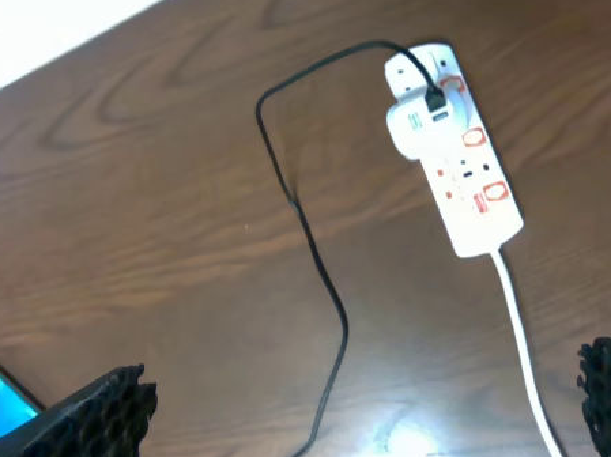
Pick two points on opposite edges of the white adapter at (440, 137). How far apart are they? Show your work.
True size: about 19.8 cm
Endpoints: (407, 59), (489, 252)
Size in pixels = sqrt((489 - 407)^2 + (252 - 59)^2) = 210 px
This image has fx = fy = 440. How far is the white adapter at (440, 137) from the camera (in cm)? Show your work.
Depth = focal length * true size / size in pixels = 440 * 19.8 / 210 = 41.5 cm
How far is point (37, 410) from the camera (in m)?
0.535
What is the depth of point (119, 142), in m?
0.537
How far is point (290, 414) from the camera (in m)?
0.456
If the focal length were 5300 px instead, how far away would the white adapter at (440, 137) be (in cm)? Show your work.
Depth = focal length * true size / size in pixels = 5300 * 19.8 / 210 = 499.7 cm
